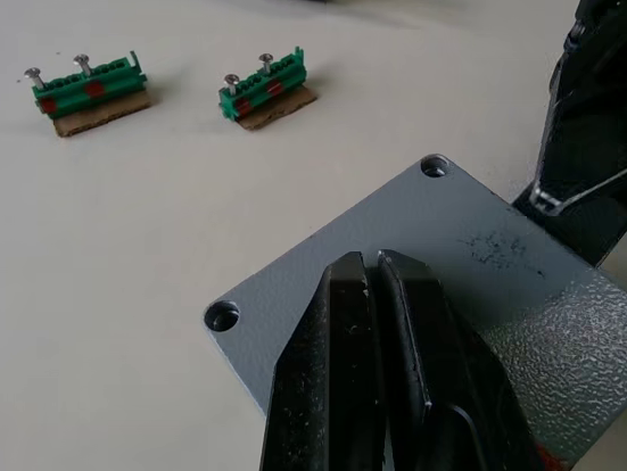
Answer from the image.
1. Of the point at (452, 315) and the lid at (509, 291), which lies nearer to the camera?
I'd say the point at (452, 315).
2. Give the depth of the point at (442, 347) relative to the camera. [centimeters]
Somewhere near 6.4 centimetres.
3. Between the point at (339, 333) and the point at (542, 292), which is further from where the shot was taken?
It's the point at (542, 292).
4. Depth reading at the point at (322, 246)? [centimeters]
The camera is 11.5 centimetres from the point at (322, 246).
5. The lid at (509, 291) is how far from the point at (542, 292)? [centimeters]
About 0.7 centimetres.
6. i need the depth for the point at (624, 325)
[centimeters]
Its depth is about 9.1 centimetres.
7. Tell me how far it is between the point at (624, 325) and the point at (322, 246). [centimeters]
It comes to 6.9 centimetres.
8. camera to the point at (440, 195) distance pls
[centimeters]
Its depth is about 12.0 centimetres.
